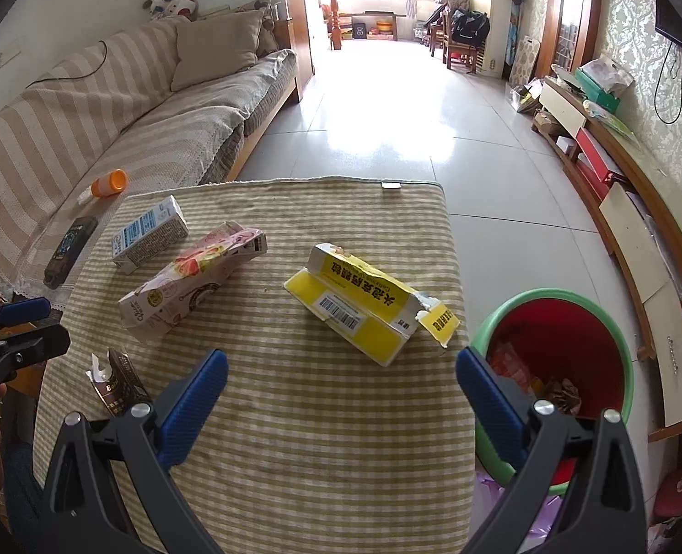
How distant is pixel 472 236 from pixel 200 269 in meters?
0.88

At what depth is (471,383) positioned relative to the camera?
3.74 inches

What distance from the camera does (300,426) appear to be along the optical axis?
0.21m

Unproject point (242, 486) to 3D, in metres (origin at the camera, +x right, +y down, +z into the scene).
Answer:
(-0.082, 0.175, 0.176)

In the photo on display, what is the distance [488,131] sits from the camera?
1.30m

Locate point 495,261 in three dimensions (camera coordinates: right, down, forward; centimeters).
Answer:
(50.4, -4.9, 82.3)

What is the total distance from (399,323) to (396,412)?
0.245ft

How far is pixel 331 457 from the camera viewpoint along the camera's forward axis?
190mm

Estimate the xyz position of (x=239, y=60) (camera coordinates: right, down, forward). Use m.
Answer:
(-0.498, -1.053, 1.006)

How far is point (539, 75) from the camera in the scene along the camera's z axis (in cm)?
142.0

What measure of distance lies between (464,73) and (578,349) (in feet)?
9.31

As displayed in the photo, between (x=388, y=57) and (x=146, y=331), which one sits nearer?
(x=146, y=331)

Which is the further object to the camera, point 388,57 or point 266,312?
point 388,57

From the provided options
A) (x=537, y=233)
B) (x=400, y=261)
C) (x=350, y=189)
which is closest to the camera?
(x=400, y=261)

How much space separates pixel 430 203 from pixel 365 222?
0.09 m

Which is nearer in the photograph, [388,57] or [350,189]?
[350,189]

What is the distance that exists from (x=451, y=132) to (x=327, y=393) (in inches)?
59.09

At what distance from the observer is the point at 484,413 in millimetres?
82

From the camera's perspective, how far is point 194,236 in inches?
13.01

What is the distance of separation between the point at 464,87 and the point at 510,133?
2.632 ft

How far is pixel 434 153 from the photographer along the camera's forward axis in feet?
3.83

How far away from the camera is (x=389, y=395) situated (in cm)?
21.6

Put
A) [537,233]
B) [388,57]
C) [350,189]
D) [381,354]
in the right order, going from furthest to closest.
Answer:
[388,57] > [537,233] > [350,189] > [381,354]
